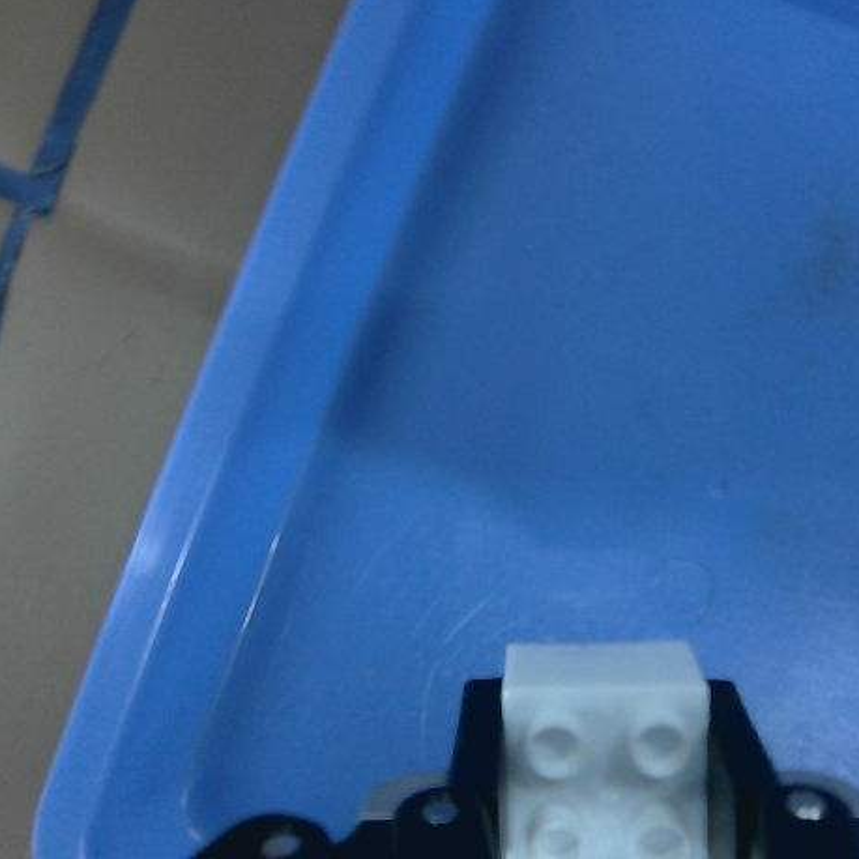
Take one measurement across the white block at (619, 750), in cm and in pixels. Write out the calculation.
Actual span ≈ 3.1 cm
Edge pixels: (506, 750), (704, 750)
Apparent span = 704 - 506 = 198 px
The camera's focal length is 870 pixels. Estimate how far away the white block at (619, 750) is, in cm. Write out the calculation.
Depth = focal length · actual span / apparent span = 870 · 3.1 / 198 = 13.6 cm
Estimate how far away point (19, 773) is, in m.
0.25
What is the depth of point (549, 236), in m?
0.24
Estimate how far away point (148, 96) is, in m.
0.25
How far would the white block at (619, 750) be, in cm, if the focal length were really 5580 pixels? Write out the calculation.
Depth = focal length · actual span / apparent span = 5580 · 3.1 / 198 = 87.4 cm
